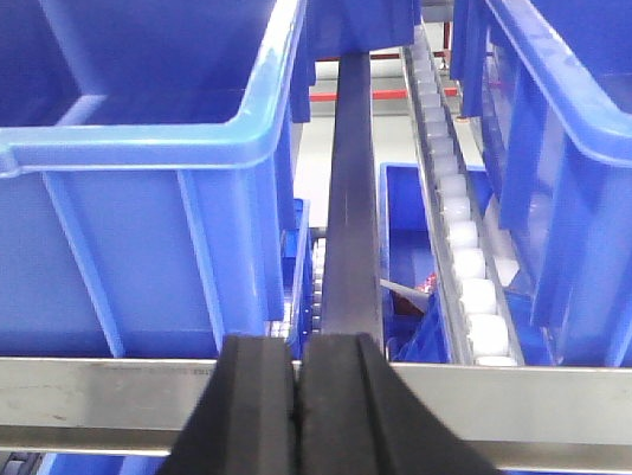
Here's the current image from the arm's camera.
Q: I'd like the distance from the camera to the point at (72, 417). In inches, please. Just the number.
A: 15.0
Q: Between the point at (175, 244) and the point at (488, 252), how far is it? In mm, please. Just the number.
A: 258
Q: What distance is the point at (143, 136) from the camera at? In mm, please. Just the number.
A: 269
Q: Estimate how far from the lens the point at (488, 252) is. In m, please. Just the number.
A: 0.464
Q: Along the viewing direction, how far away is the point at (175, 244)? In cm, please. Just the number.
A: 31.4
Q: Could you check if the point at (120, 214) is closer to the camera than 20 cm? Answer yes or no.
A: No
